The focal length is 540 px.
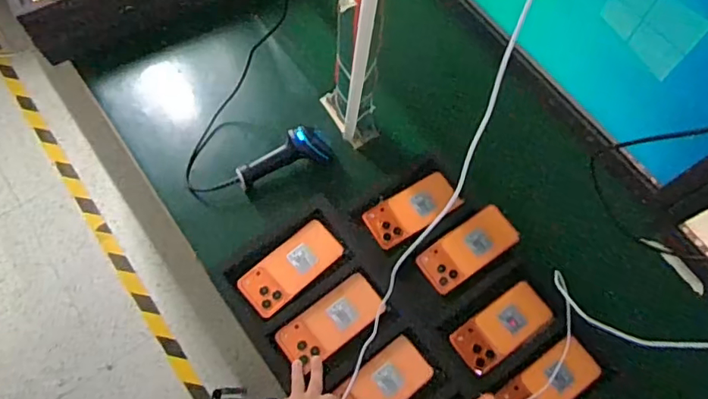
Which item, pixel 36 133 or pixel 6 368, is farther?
pixel 36 133

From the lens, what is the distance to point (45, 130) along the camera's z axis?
1874mm

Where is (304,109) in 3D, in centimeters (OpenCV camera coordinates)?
(-9.5, -17.3, 103.0)

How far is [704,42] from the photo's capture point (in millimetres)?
336

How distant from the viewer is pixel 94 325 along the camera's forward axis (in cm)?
155.3

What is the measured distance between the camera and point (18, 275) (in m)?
1.62

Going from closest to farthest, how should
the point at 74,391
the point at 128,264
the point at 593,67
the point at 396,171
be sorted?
the point at 593,67 < the point at 396,171 < the point at 74,391 < the point at 128,264

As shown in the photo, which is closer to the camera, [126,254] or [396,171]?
[396,171]

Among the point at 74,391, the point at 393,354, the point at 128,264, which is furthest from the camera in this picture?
the point at 128,264

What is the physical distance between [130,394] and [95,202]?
24.69 inches

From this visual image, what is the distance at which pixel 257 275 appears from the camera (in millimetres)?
830

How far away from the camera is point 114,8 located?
3.250 feet

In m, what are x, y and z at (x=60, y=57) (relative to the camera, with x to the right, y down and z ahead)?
(-0.559, -0.271, 1.020)

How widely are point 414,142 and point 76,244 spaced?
4.000 ft

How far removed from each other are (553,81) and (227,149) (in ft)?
2.11

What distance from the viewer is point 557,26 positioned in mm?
452

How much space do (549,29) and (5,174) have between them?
187.6cm

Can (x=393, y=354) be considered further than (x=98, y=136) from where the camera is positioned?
No

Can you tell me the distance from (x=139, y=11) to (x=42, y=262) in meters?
1.00

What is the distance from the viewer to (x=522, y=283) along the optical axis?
33.65 inches

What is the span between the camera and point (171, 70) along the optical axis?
155.4cm

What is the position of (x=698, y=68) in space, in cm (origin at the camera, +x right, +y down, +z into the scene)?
(22.6, -8.6, 35.1)

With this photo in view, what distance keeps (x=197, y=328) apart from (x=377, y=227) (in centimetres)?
86.5
